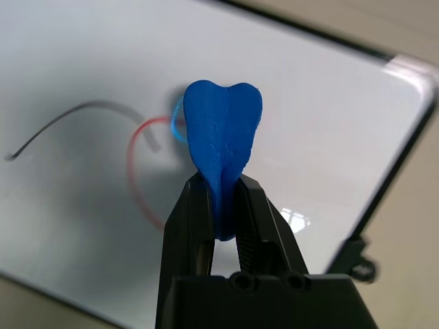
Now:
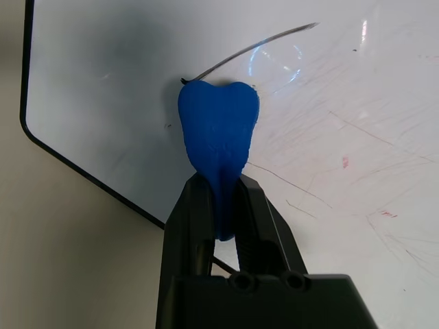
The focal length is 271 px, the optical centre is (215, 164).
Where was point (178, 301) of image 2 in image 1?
on the gripper
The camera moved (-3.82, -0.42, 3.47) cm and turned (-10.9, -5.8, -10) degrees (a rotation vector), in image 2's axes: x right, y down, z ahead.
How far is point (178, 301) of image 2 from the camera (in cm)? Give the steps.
Same point in image 1: it moves with the camera, so can't triangulate
Depth by eye ≈ 6.2 cm
